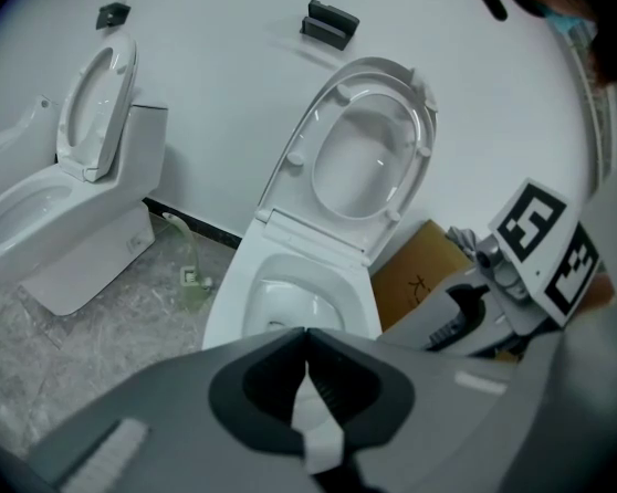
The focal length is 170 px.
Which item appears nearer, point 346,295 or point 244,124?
point 346,295

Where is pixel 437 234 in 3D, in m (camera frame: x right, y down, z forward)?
(0.585, -0.052, 0.657)

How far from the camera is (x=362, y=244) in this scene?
1.616 feet

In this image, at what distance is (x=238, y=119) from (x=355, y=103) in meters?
0.440

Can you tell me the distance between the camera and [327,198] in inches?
18.08

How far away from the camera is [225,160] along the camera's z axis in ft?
1.988

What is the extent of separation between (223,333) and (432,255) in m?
0.798

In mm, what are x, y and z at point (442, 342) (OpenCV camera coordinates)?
(116, 82, 111)

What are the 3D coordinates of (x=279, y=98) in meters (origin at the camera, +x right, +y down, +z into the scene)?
(-0.101, -0.535, 0.480)

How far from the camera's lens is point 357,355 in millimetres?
67

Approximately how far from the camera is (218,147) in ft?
1.882

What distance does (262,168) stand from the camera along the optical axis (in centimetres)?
63.2

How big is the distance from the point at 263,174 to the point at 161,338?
733 mm

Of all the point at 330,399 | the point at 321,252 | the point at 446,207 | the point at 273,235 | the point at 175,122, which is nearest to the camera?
the point at 330,399

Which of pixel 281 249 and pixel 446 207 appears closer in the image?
pixel 281 249

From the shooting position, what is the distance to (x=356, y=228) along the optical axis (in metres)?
0.462

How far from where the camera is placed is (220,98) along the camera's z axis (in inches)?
18.24

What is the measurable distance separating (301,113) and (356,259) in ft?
1.804

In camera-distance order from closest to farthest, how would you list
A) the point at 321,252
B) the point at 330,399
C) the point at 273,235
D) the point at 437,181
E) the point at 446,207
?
1. the point at 330,399
2. the point at 273,235
3. the point at 321,252
4. the point at 437,181
5. the point at 446,207

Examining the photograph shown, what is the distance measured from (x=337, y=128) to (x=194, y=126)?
23.30 inches

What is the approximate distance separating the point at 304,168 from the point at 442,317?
37.9 centimetres

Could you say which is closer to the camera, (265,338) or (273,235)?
(265,338)

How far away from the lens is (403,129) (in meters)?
0.379
